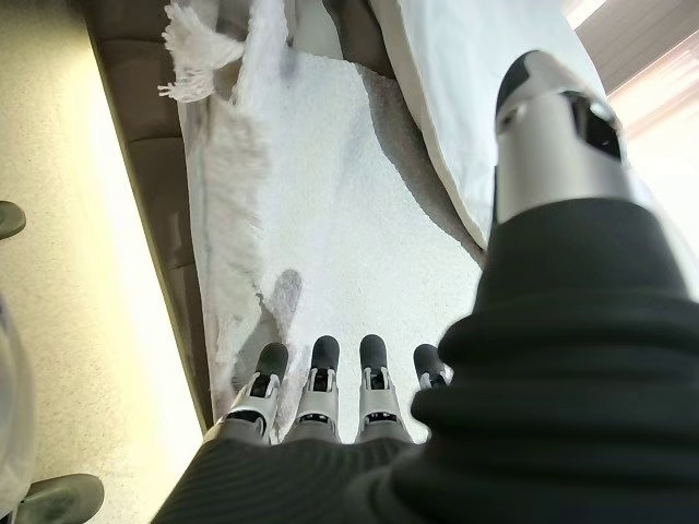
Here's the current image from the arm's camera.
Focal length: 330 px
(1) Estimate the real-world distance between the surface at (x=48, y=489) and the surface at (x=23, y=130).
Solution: 56.2 centimetres
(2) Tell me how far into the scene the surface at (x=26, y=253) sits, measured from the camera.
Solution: 50.4 centimetres
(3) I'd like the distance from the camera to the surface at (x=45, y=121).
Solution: 59.7 centimetres
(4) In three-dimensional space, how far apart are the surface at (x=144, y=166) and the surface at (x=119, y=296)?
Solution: 21.9 centimetres
